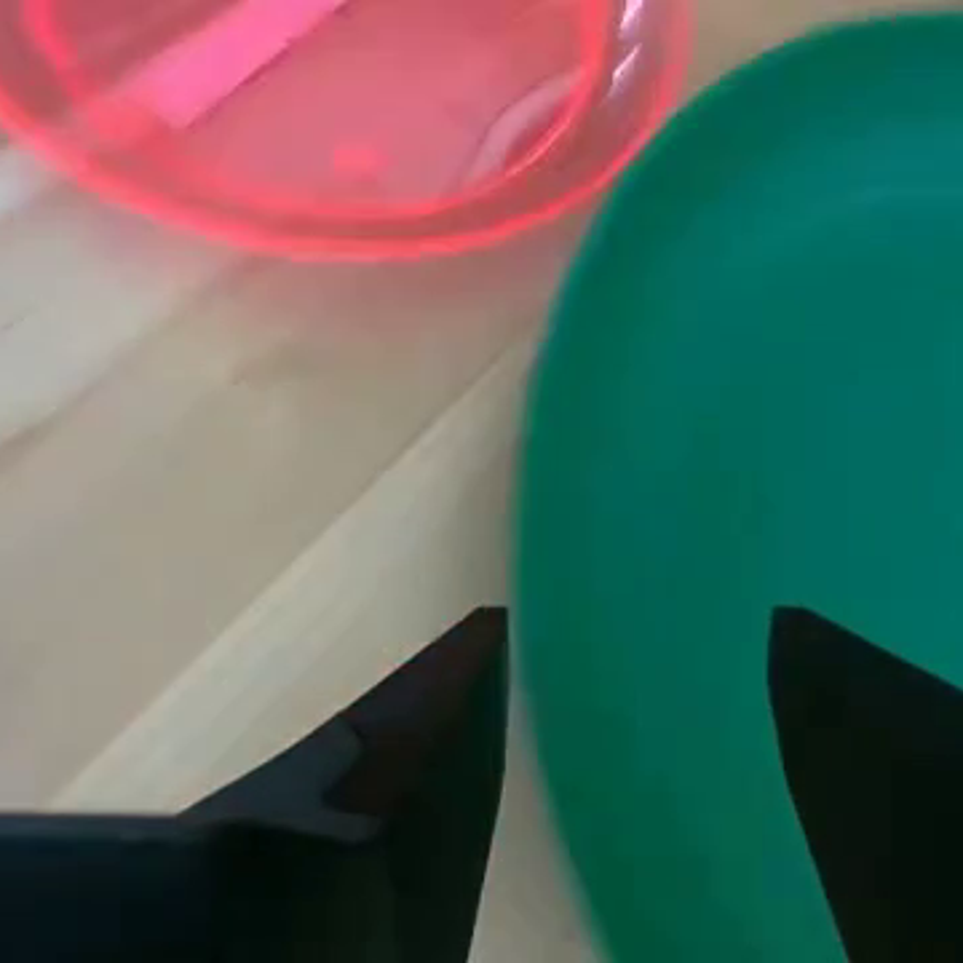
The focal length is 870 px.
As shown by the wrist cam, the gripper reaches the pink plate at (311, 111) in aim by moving up.
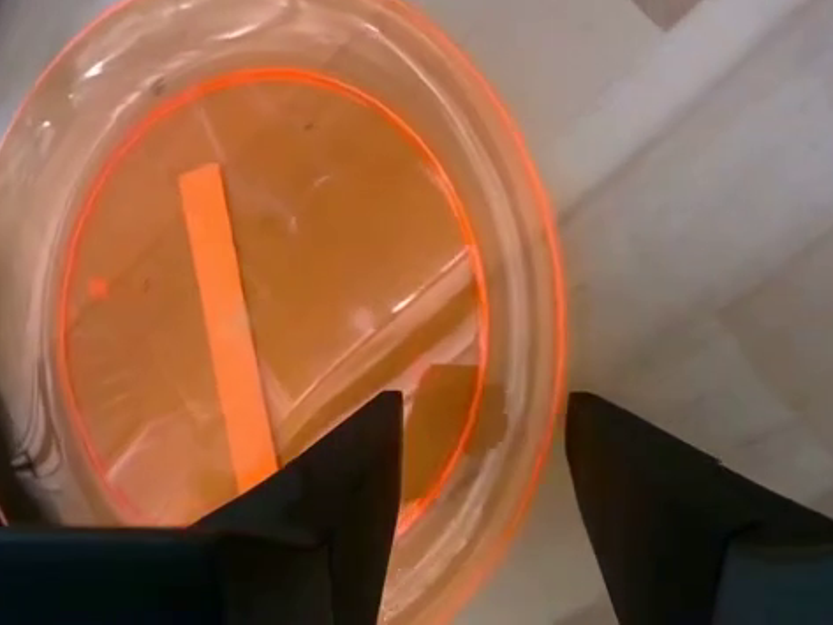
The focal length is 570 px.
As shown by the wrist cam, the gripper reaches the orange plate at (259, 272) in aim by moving up.
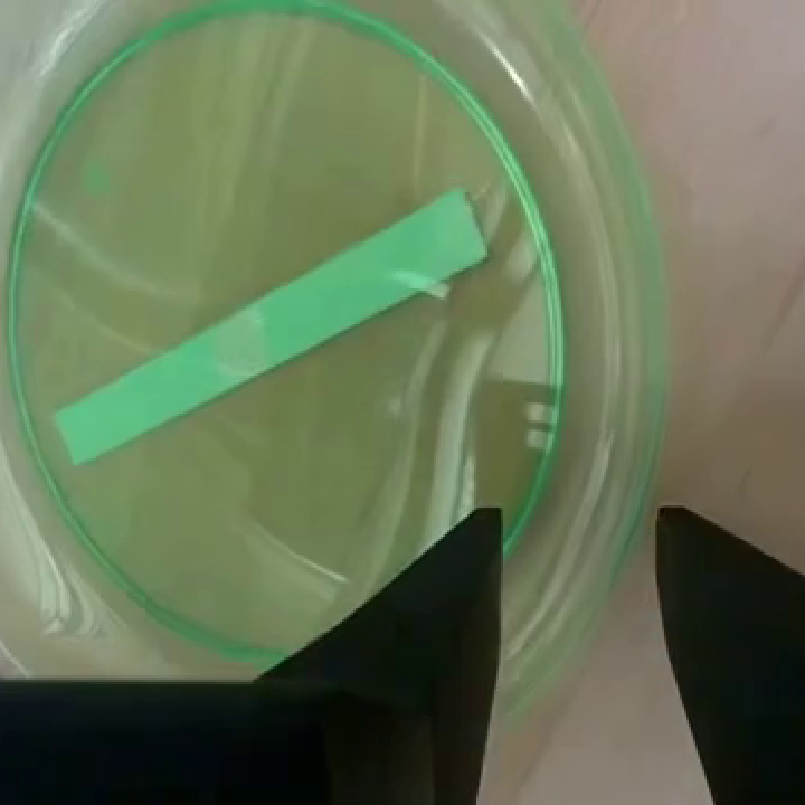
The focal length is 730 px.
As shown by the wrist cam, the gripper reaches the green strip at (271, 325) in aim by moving up.
